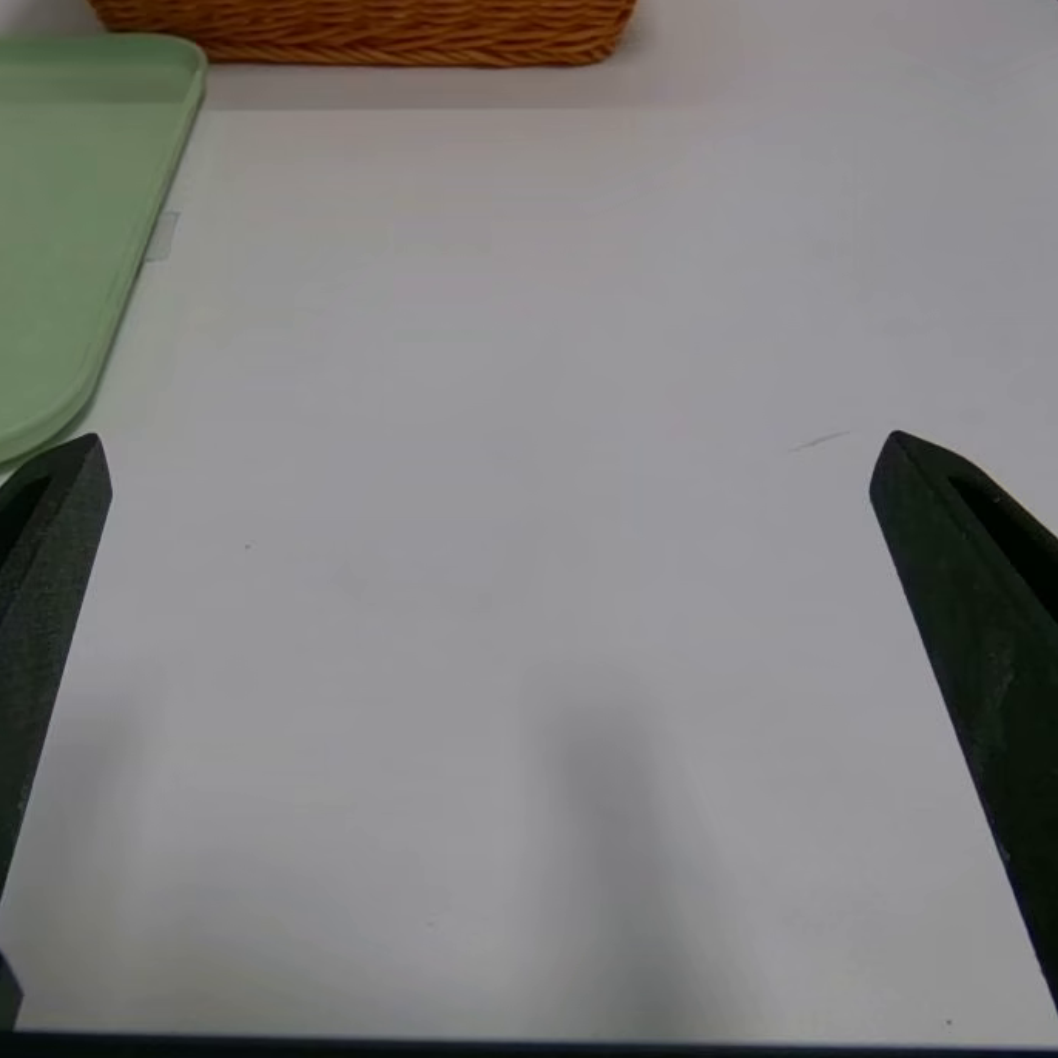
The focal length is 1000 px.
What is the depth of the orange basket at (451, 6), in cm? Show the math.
Physical size ~ 22.6 cm
Opposite edges: (93, 6), (633, 6)
Apparent size = 633 - 93 = 540 px
Depth = focal length * physical size / apparent size = 1000 * 22.6 / 540 = 41.9 cm
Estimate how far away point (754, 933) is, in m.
0.18
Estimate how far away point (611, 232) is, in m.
0.34
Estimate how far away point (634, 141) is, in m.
0.38
